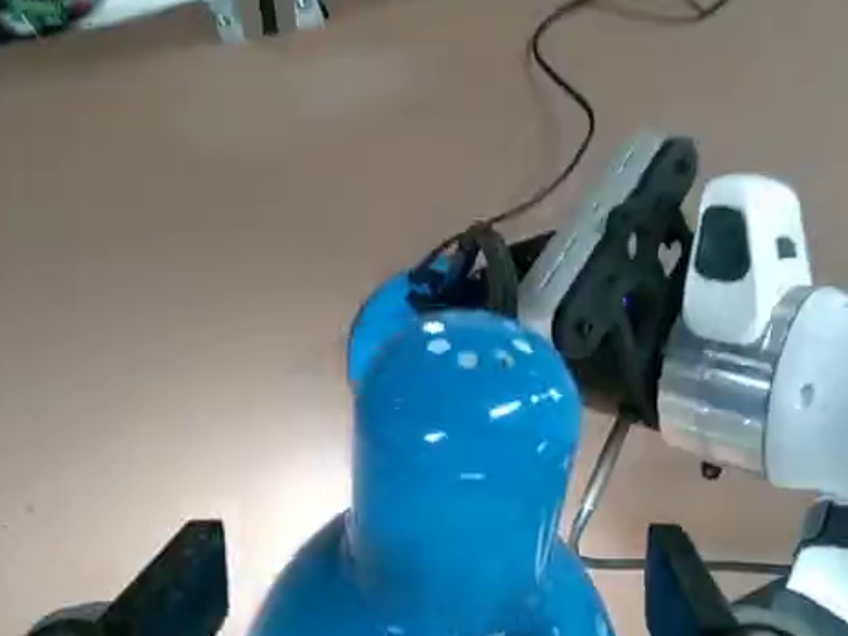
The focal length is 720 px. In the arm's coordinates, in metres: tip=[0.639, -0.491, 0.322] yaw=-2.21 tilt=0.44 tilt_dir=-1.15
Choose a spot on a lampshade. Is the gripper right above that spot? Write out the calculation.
Lampshade: at (447, 587)
Where the gripper would land: (441, 533)
Offset right in the image: about -0.003 m
Offset up in the image: about -0.007 m
Image right, in the arm's axes = (cos(yaw), sin(yaw)) = (cos(-2.21), sin(-2.21)) = (-0.597, -0.803)
Image up, in the arm's axes = (-sin(yaw), cos(yaw)) = (0.803, -0.597)
Move = offset right * image right + offset up * image up = -0.003 * (-0.597, -0.803) + (-0.007) * (0.803, -0.597) = (-0.004, 0.007) m
Target = tip + move = (0.639, -0.491) + (-0.004, 0.007) = (0.635, -0.484) m
Distance to move = sqrt((-0.004)^2 + 0.007^2) = 0.008 m
Lined up (within 0.02 m)? 0.008 < 0.02, so yes
